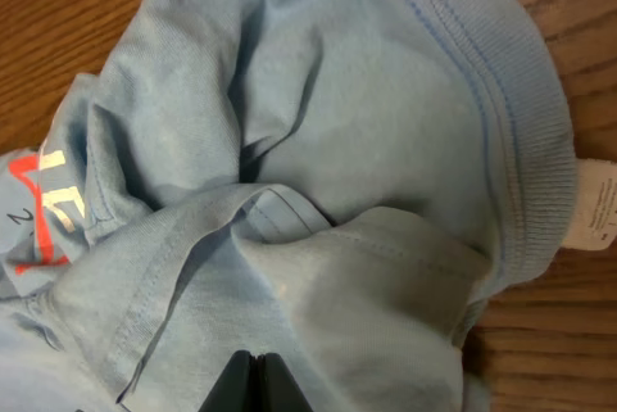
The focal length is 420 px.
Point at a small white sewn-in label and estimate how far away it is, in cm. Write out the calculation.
Pixel: (613, 182)
Edges: (598, 250), (615, 163)
Apparent size = √((615 - 598)² + (250 - 163)²) = 89 px
Physical size ≈ 2.7 cm
Distance from the camera = focal length × physical size / apparent size = 420 × 2.7 / 89 = 12.7 cm
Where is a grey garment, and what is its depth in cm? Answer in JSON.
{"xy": [294, 185], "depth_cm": 16.8}
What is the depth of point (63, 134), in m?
0.159
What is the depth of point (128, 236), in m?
0.156
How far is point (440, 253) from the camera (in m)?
0.117
